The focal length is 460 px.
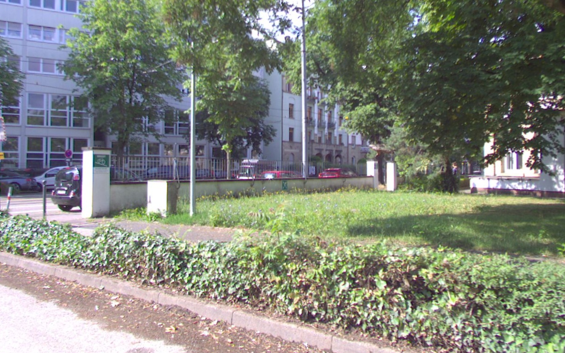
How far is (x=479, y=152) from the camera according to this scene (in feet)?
35.2

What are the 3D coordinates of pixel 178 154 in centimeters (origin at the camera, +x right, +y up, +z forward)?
(-1141, 233, 5059)

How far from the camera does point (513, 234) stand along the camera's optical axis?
8.32 meters

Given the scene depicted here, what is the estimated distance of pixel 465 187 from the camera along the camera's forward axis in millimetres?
21388

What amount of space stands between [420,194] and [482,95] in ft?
39.8

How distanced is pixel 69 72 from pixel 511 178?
30622 millimetres

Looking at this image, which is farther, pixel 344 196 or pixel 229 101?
pixel 229 101

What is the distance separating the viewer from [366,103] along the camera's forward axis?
34.2m

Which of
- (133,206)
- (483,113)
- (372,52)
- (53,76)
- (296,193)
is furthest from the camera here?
(53,76)

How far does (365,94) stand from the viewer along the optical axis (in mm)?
32032

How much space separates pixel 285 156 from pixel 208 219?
53.2m

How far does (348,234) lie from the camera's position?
338 inches

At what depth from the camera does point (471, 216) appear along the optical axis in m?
11.7

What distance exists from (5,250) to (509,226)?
8.96 metres

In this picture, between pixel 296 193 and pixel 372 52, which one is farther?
pixel 296 193

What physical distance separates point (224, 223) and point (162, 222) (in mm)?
2056

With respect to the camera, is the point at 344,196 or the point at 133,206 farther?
the point at 344,196

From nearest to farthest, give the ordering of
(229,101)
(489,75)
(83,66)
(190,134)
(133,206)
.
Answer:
(489,75) → (133,206) → (229,101) → (83,66) → (190,134)

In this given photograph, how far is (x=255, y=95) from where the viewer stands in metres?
23.9

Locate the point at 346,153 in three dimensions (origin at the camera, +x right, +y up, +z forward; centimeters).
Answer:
(1039, 372, 7501)

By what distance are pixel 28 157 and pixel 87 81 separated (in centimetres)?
798

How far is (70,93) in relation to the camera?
1584 inches

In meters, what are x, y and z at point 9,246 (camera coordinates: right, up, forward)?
(-3.93, -0.98, 6.68)
